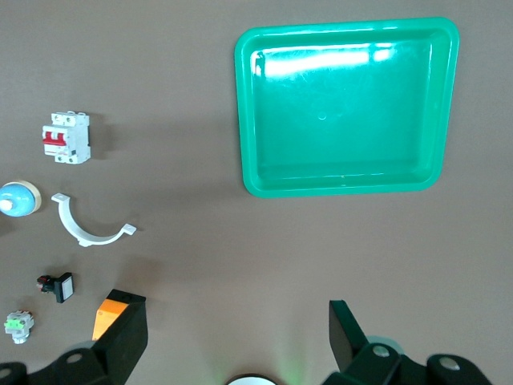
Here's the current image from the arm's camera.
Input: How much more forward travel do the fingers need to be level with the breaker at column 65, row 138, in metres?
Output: 0.322 m more.
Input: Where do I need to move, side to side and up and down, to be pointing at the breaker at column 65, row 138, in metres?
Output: Just 0.280 m left and 0.108 m up.
